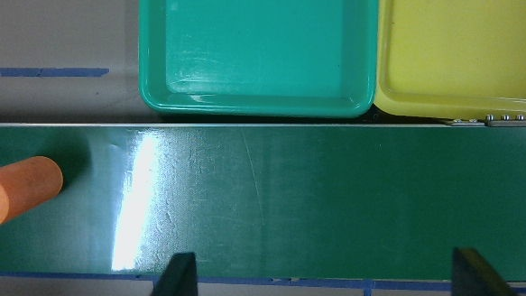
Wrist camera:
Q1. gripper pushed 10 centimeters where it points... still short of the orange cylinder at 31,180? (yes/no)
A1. yes

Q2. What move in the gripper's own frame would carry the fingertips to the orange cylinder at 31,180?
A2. 9.6 inches to the left, then 1.2 inches down, then 8.3 inches forward

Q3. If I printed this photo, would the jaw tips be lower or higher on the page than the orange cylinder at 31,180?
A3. lower

